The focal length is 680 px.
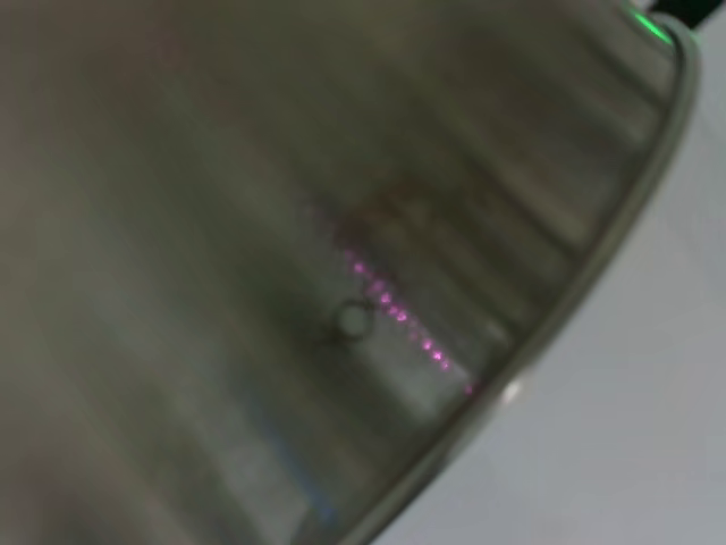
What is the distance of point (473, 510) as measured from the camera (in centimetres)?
47.7

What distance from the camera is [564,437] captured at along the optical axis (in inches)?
19.86

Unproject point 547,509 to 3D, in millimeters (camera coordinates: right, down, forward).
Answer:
(124, 166, 488)

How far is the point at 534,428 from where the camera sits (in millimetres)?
504

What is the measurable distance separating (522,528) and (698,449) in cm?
14.8

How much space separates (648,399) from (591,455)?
0.06m

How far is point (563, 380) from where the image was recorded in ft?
1.69

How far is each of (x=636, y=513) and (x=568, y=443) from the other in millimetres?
68

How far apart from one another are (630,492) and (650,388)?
7.8cm

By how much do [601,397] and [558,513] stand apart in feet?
0.30

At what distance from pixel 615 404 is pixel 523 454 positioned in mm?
82

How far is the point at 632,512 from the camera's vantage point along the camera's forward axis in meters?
0.50

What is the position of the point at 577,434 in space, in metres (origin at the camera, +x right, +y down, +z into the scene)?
(0.152, 0.117, 0.507)

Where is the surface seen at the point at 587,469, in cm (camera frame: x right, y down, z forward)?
(15.6, 14.1, 50.0)

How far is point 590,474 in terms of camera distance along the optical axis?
499mm

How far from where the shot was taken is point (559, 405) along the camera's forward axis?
0.51m

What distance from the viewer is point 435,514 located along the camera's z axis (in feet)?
1.54

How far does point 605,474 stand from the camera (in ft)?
1.64
